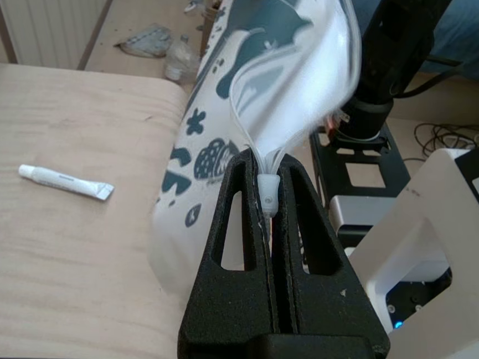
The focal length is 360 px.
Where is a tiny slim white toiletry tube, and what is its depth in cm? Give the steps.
Location: (66, 181)
Endpoints: (18, 170), (111, 194)
Apparent size = sqrt((111 - 18)^2 + (194 - 170)^2) = 96 px
Real size ≈ 7.6 cm
Depth = focal length * real size / apparent size = 360 * 7.6 / 96 = 28.5 cm
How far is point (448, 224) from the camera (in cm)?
28.0
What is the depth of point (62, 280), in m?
0.241
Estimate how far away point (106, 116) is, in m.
0.351
